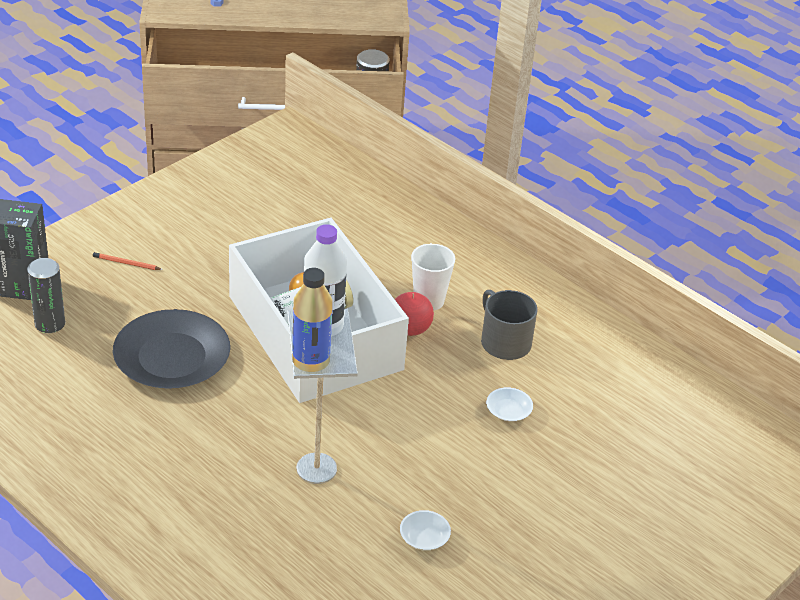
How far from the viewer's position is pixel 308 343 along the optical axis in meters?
2.193

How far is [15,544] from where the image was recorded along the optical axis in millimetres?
3347

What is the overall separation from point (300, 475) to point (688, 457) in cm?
64.4

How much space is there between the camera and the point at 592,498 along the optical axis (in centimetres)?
245.6

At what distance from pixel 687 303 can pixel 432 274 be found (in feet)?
1.474

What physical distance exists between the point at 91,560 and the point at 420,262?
32.57 inches

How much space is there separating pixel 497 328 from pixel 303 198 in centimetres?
56.3

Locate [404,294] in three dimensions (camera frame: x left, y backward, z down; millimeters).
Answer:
(-8, -2701, -10)

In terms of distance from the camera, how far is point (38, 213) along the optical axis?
2.656 meters

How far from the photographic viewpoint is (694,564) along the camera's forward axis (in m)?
2.366

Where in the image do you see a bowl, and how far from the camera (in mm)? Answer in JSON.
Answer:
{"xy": [509, 404], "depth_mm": 2601}

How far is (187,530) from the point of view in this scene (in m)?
2.354

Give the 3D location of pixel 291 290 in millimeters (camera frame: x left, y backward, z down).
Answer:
(189, -2672, -17)

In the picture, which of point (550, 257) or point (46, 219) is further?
point (46, 219)

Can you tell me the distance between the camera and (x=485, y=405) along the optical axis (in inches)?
102.43

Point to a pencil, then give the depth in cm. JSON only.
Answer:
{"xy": [126, 261], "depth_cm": 281.8}

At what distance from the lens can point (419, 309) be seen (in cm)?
267.7

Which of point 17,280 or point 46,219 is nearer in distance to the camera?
point 17,280

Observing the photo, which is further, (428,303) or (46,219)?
(46,219)
